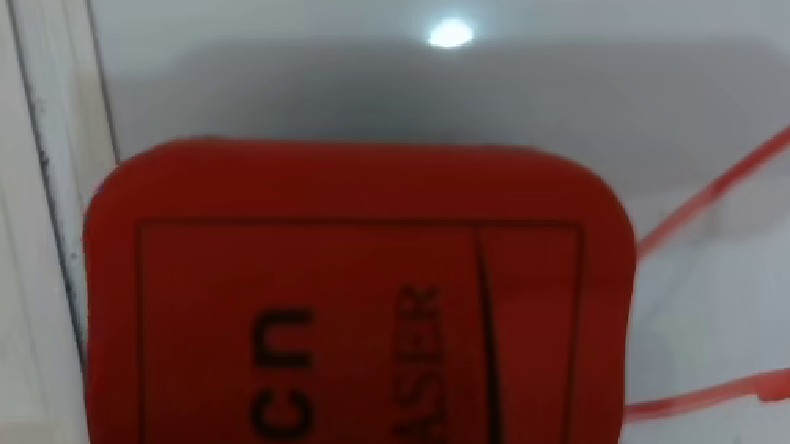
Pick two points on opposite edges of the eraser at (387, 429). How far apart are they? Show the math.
Actual size ≈ 5.1 cm
Edge pixels: (88, 429), (619, 429)
Apparent size = 619 − 88 = 531 px
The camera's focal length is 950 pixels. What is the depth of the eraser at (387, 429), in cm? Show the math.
Distance from the camera = focal length × actual size ÷ apparent size = 950 × 5.1 ÷ 531 = 9.1 cm
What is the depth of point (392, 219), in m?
0.09
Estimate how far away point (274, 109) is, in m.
0.12
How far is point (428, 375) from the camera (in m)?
0.09
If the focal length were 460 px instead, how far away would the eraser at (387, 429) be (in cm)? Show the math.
Distance from the camera = focal length × actual size ÷ apparent size = 460 × 5.1 ÷ 531 = 4.4 cm
